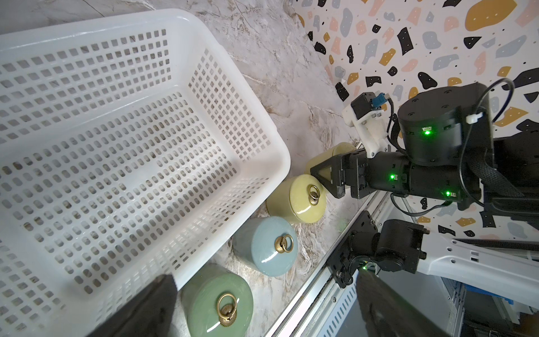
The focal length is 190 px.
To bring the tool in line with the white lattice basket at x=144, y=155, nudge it left.
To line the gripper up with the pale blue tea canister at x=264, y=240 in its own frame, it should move 3 millimeters to the left and 109 millimeters down.
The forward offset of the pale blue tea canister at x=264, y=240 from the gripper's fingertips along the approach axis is 135 millimeters.
